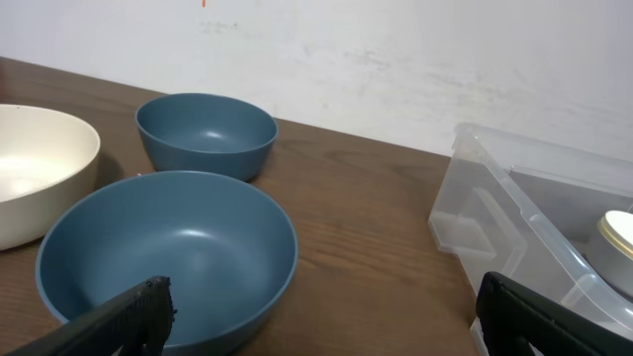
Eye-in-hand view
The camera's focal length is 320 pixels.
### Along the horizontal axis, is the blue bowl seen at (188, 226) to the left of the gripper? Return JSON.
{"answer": true}

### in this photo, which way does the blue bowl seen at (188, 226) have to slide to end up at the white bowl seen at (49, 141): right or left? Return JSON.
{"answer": "left"}

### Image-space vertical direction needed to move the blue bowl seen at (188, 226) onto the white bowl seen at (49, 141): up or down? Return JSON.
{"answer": "up"}

